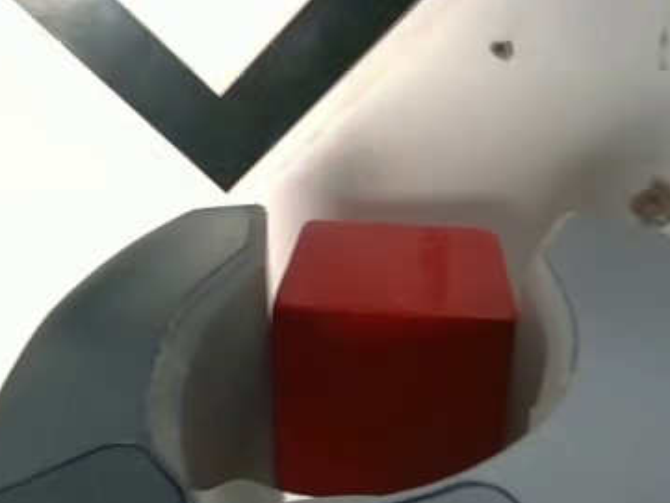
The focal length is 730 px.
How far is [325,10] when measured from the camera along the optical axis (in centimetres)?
17.0

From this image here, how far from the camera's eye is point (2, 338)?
21.5 centimetres

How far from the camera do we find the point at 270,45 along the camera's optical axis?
17.4cm

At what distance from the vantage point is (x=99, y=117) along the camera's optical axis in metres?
0.183

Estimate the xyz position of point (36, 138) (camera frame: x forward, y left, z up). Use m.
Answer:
(0.186, 0.079, 0.030)

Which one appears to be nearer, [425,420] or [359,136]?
[425,420]

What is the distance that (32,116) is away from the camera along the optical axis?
183mm

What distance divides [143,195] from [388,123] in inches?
2.65

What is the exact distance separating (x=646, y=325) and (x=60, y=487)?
0.209 feet

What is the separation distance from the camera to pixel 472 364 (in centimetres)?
11.5

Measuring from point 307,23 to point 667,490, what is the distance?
0.444ft

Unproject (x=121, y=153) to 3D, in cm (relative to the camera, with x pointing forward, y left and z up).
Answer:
(18.7, 5.6, 2.6)

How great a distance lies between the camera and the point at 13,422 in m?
0.075

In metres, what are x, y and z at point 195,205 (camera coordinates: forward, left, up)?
(0.193, 0.037, 0.012)

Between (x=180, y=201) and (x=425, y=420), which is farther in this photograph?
(x=180, y=201)

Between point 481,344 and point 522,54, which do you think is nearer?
point 481,344

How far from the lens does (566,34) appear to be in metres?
0.170

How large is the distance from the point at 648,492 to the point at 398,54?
130 mm

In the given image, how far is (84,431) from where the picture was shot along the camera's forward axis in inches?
2.88

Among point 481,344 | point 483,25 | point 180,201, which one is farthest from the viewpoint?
point 180,201

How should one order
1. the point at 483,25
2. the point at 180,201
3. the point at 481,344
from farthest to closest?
the point at 180,201 > the point at 483,25 > the point at 481,344

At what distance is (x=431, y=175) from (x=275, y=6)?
0.184ft

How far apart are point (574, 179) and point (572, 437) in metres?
0.128
